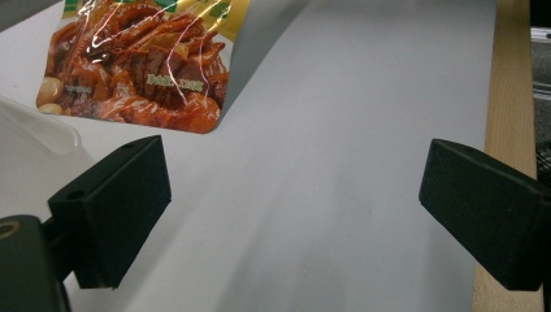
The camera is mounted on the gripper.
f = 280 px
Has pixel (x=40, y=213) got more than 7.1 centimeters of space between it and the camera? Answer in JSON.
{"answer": true}
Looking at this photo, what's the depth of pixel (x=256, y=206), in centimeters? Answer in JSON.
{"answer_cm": 15.8}
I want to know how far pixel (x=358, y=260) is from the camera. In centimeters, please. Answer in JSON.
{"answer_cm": 13.4}
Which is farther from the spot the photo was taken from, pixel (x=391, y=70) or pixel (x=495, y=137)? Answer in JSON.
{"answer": "pixel (x=391, y=70)"}
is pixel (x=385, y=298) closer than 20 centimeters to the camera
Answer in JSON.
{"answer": true}
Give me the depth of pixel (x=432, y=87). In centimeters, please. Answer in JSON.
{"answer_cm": 20.4}
